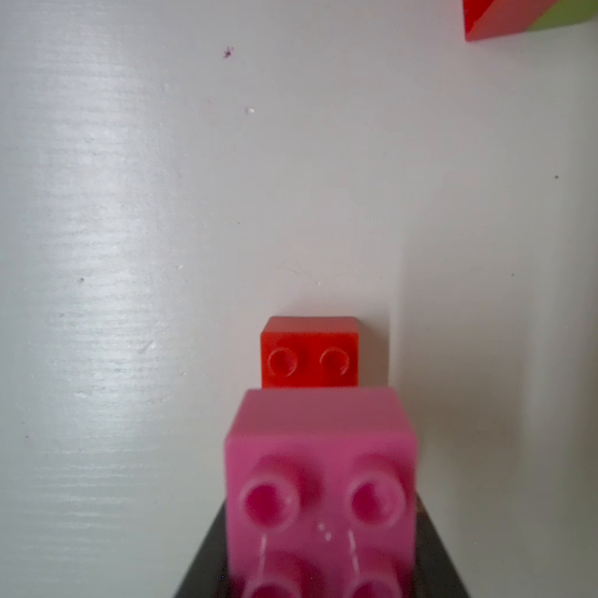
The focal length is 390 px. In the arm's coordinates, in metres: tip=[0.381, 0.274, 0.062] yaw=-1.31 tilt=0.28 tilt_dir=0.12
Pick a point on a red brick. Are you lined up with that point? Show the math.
Red brick: at (310, 352)
Where the gripper would land: (318, 514)
Offset right in the image ≈ -0.002 m
Offset up in the image ≈ 0.028 m
Image right, in the arm's axes = (cos(yaw), sin(yaw)) = (cos(-1.31), sin(-1.31)) = (0.258, -0.966)
Image up, in the arm's axes = (-sin(yaw), cos(yaw)) = (0.966, 0.258)
Move = offset right · image right + offset up · image up = -0.002 · (0.258, -0.966) + 0.028 · (0.966, 0.258) = (0.027, 0.009) m
New position = tip + move = (0.381, 0.274) + (0.027, 0.009) = (0.408, 0.283) m
Length of the move = √(0.027² + 0.009²) = 0.028 m
Lined up (within 0.02 m)? 0.028 ≥ 0.02, so no
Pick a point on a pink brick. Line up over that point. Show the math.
Pink brick: at (321, 460)
Where the gripper would land: (318, 514)
Offset right in the image ≈ 0.000 m
Offset up in the image ≈ 0.030 m
Image right, in the arm's axes = (cos(yaw), sin(yaw)) = (cos(-1.31), sin(-1.31)) = (0.258, -0.966)
Image up, in the arm's axes = (-sin(yaw), cos(yaw)) = (0.966, 0.258)
Move = offset right · image right + offset up · image up = 0.000 · (0.258, -0.966) + 0.030 · (0.966, 0.258) = (0.029, 0.008) m
New position = tip + move = (0.381, 0.274) + (0.029, 0.008) = (0.410, 0.282) m
Length of the move = √(0.029² + 0.008²) = 0.030 m
Already lined up (within 0.02 m)? 0.030 ≥ 0.02, so no
